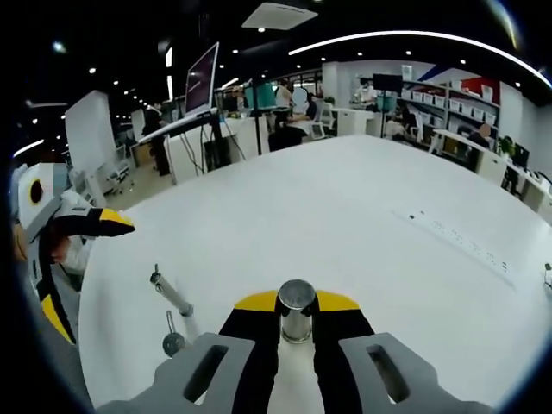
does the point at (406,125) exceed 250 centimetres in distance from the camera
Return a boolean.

True

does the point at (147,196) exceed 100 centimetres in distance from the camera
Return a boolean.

True

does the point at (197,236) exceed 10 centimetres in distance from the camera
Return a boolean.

True

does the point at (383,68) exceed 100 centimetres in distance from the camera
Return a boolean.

True

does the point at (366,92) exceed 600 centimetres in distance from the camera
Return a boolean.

False

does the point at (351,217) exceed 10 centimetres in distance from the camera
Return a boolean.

True

